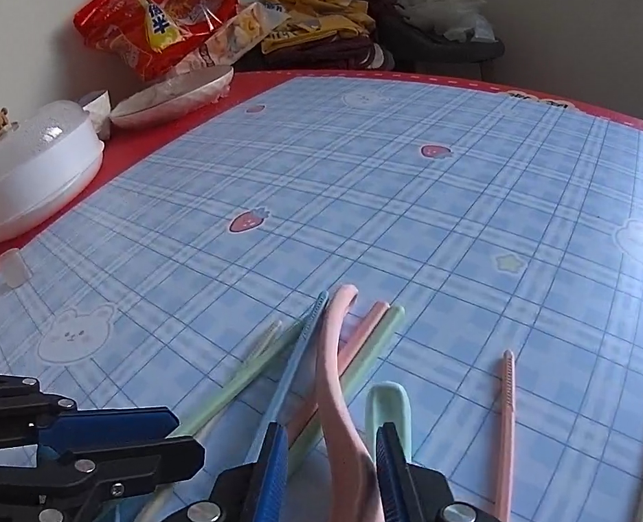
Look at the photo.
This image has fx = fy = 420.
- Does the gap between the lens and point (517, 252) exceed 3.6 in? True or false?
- True.
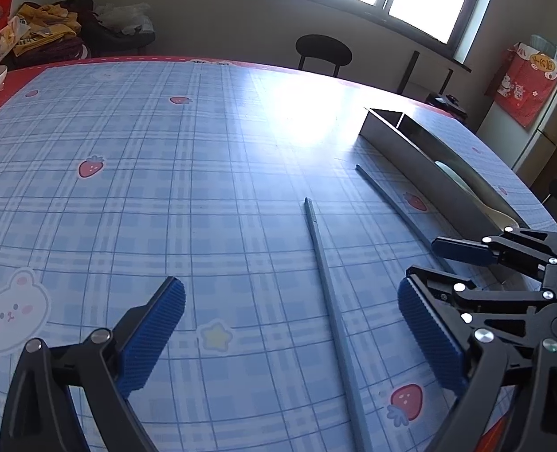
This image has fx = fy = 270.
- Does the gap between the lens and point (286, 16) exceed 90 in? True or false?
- False.
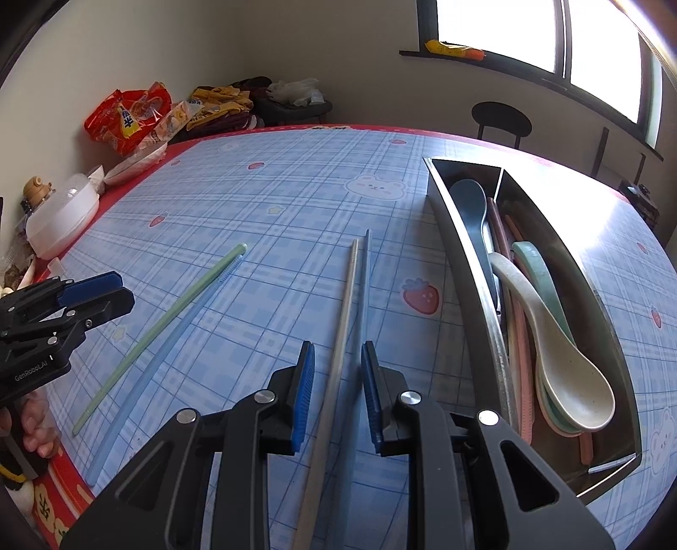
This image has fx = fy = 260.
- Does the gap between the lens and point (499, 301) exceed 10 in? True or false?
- False.
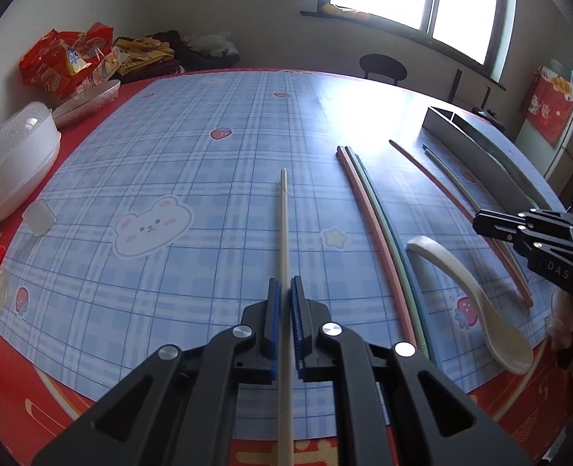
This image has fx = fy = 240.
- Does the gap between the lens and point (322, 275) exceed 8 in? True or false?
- False.
